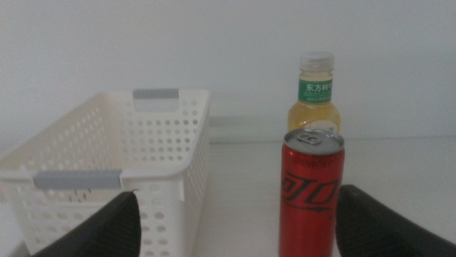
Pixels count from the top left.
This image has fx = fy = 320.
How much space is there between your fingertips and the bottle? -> 297 mm.
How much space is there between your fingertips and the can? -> 180 mm.
